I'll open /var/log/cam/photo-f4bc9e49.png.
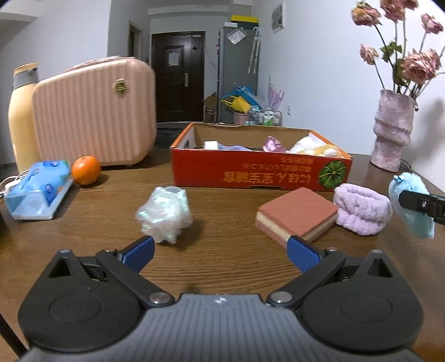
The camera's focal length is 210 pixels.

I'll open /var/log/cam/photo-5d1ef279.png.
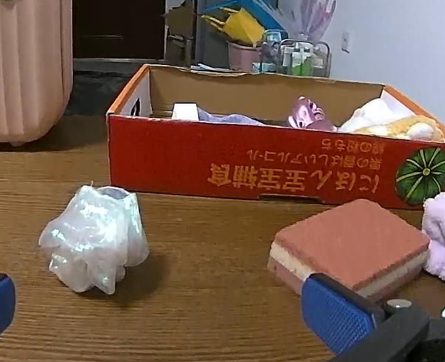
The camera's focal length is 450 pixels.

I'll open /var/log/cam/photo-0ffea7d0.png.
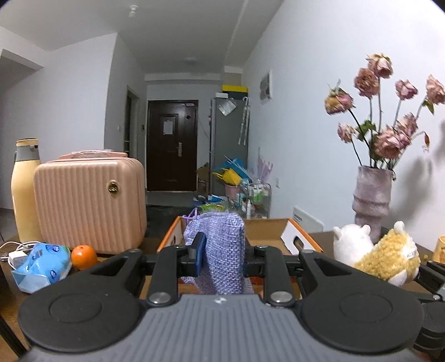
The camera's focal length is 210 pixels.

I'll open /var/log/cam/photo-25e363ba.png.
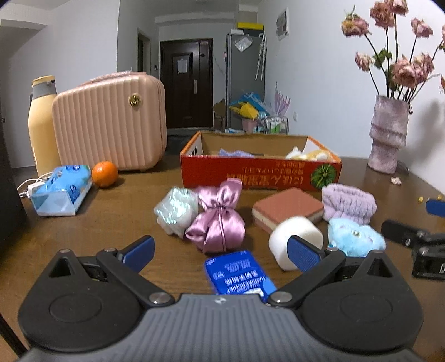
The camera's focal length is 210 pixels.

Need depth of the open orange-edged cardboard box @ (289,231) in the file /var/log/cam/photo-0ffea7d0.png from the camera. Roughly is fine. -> Depth: 2 feet.
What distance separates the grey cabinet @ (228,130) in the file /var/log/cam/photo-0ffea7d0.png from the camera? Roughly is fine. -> Estimated at 10 feet.
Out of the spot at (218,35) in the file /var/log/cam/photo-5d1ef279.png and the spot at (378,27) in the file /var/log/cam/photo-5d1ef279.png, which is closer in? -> Should be the spot at (378,27) in the file /var/log/cam/photo-5d1ef279.png.
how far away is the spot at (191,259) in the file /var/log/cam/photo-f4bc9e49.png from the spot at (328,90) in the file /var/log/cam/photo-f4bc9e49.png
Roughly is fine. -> 4 feet or so.
